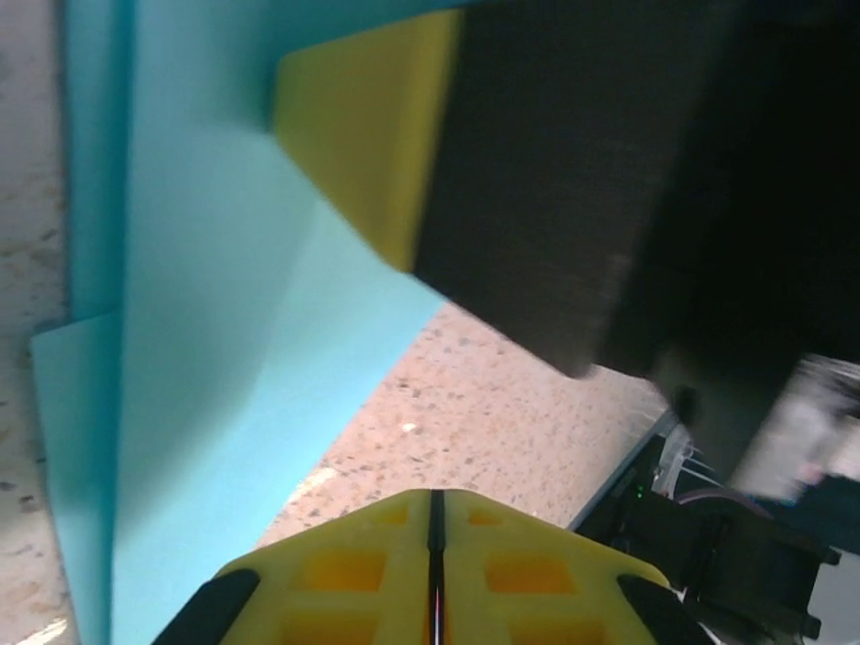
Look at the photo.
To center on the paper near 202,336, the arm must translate left.
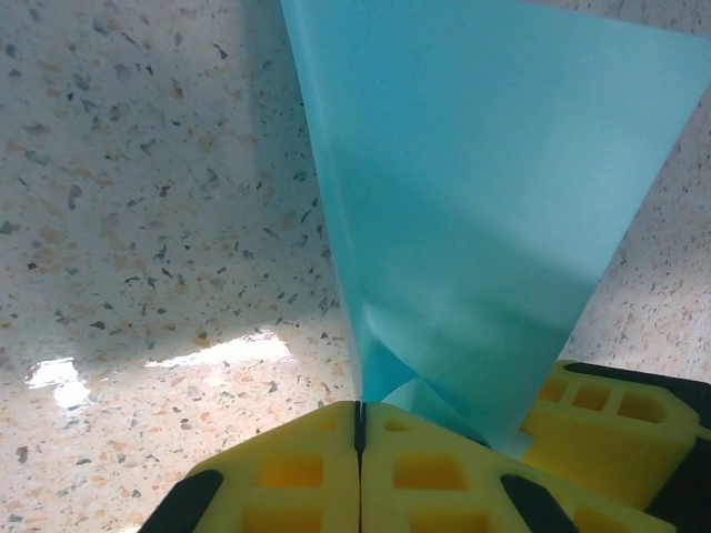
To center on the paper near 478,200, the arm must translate right.
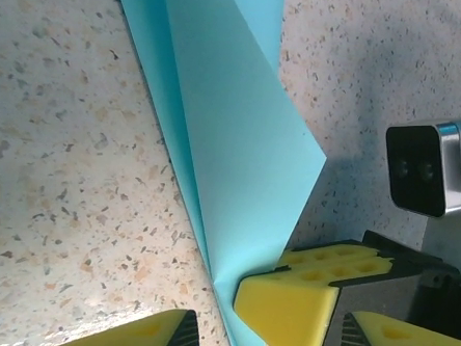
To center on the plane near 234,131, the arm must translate left.
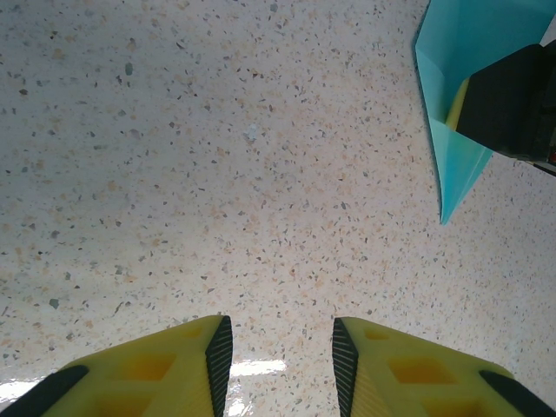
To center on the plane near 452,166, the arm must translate right.
